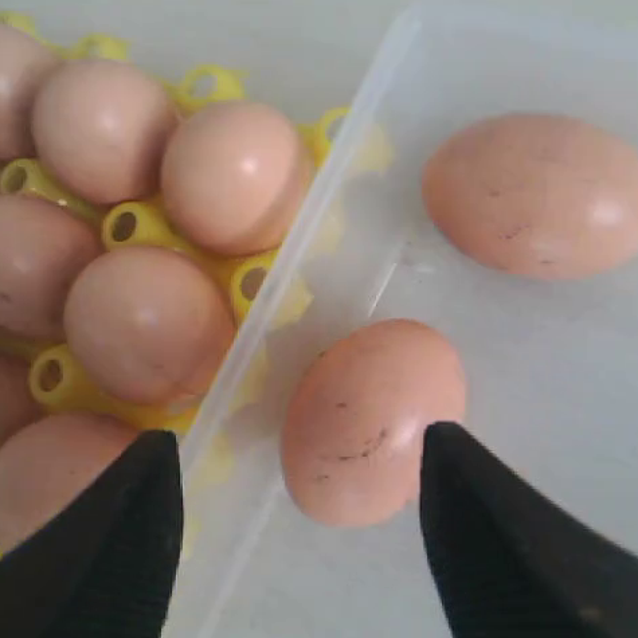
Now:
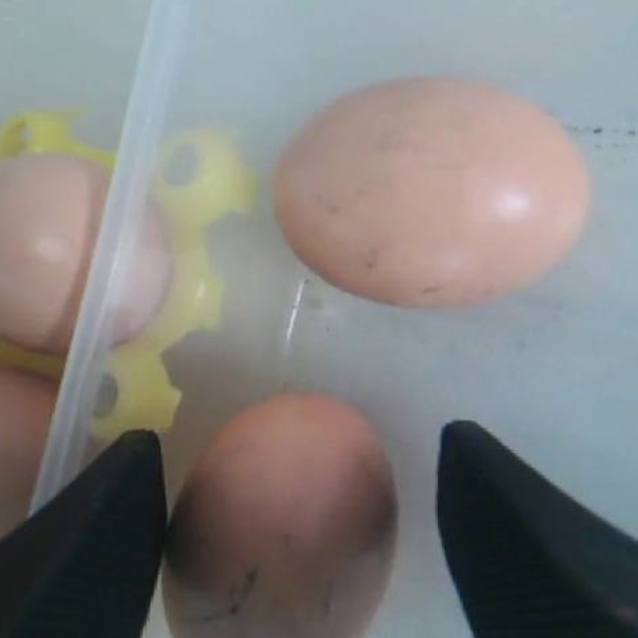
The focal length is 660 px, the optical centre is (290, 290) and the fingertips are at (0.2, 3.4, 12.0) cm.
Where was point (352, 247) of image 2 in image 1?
[498, 222]
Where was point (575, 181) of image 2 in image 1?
out of view
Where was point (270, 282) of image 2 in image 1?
[378, 237]
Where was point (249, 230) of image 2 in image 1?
[376, 192]
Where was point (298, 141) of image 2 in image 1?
[458, 139]
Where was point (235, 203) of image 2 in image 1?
[378, 169]
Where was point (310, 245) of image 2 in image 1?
[456, 214]
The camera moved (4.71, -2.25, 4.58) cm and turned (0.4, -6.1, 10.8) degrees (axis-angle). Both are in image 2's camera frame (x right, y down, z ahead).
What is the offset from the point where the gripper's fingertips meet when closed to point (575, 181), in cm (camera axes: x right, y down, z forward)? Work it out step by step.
In image 1: out of view, so can't triangulate
Depth by eye ≈ 10.5 cm
Right of the camera = (x − centre x) × depth ÷ focal length = (575 − 290) × 10.5 ÷ 660 = 4.5 cm
Down from the camera = (y − centre y) × depth ÷ focal length = (181 − 290) × 10.5 ÷ 660 = -1.7 cm
From the fingertips = (right, down, depth) − fingertips = (4.5, -1.7, 10.5) − (0.2, 3.4, 12.0) = (4.3, -5.1, -1.5) cm
Between the fingers? no
